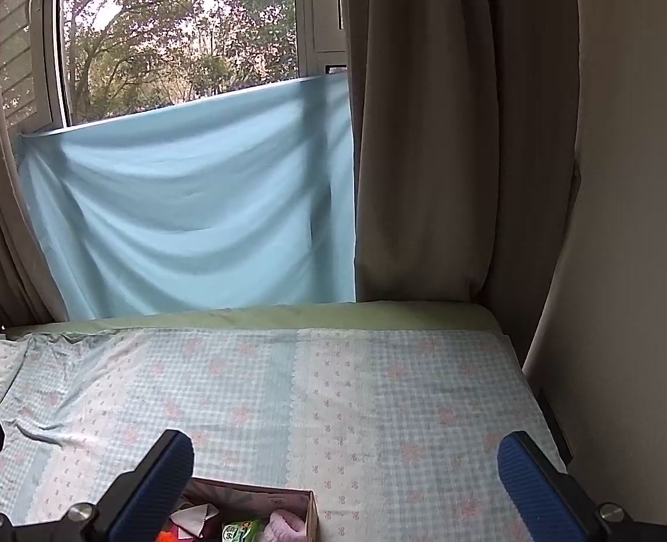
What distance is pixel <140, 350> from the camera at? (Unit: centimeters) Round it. Maybe 89 centimeters.
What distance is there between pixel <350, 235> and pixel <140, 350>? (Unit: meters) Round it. The distance is about 0.73 meters.
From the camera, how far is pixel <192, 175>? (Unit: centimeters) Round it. It's about 106 centimeters away.
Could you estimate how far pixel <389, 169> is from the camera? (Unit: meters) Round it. It's roughly 0.84 meters from the lens.
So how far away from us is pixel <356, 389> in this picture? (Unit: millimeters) Its depth is about 750 millimeters.
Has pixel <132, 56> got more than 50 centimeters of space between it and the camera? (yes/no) yes
